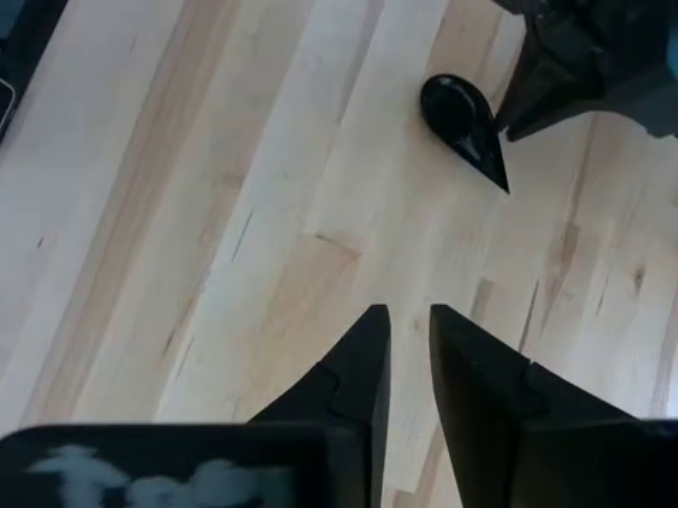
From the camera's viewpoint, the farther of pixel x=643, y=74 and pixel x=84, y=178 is pixel x=84, y=178.
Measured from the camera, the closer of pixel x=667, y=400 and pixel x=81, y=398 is pixel x=81, y=398.
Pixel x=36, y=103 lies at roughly 293 millimeters from the camera.
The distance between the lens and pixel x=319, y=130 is 315 millimeters.
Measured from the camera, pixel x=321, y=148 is 315 millimeters away.
